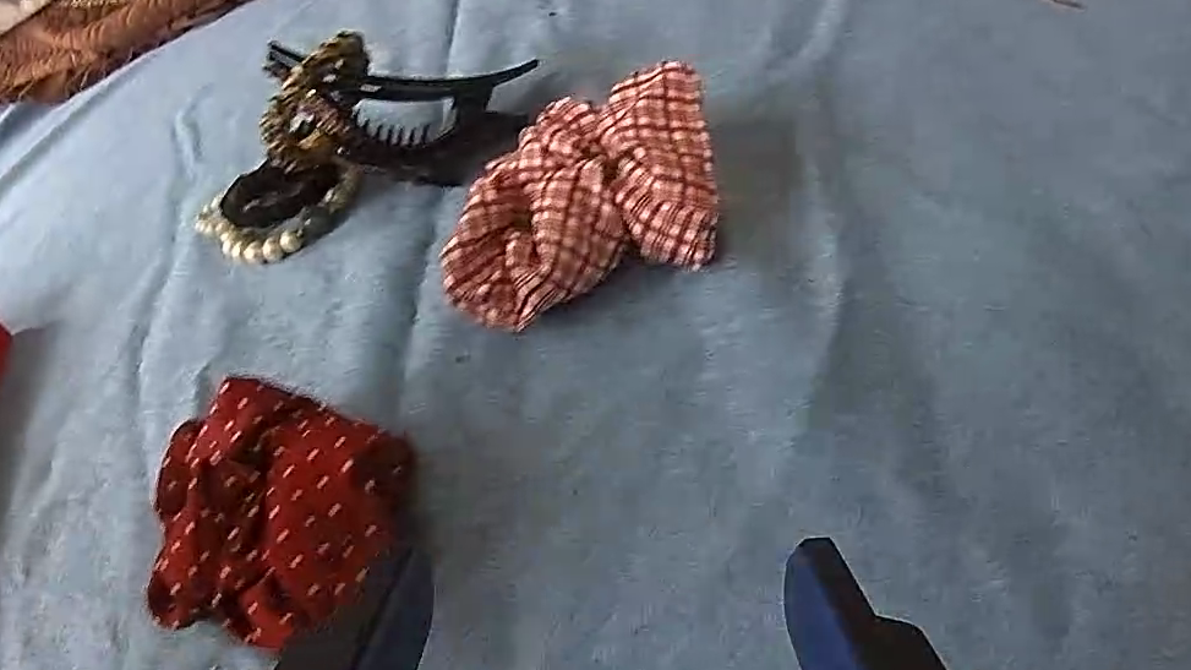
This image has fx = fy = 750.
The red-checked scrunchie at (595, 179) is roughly 8.3 cm across.
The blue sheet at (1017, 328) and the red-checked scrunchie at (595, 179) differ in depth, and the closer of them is the blue sheet.
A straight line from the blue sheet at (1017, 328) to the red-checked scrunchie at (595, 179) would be 12.5 cm long.
